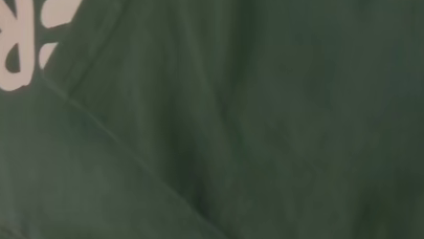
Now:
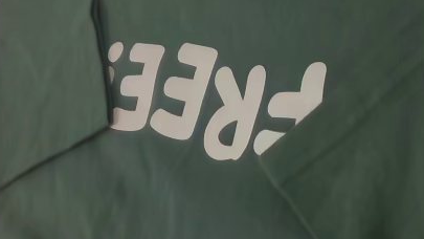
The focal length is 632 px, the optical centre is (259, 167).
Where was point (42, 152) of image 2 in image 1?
out of view
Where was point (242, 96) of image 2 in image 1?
[15, 16]
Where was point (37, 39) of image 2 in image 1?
out of view
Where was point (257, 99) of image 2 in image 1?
[29, 13]
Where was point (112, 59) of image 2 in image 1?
out of view
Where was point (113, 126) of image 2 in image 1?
out of view
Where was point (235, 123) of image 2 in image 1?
[16, 46]
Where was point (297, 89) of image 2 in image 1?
out of view
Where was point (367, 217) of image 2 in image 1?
[157, 101]
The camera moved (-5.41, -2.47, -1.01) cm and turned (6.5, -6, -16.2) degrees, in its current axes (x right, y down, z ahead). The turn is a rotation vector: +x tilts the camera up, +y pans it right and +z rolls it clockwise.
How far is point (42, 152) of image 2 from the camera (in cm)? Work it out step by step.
Same point in image 1: out of view, so can't triangulate
Estimated depth ≈ 42.6 cm
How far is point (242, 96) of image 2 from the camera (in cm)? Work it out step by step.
Same point in image 1: (15, 16)
Lens distortion: small
Without the rotation = (15, 16) rotated by (-6.5, 6, 16.2) degrees = (131, 43)
Parallax in x = 131 − 242 = -111 px
Pixels from centre = 131 − 259 = -128 px
Depth = (focal length × move right − pixels from centre × move ahead) ÷ parallax = (632 × (-5.41) − (-128) × (-1.01)) ÷ (-111) = (-3419.12 − 129.28) ÷ (-111) = -3548.4 ÷ (-111) = 32.0 cm
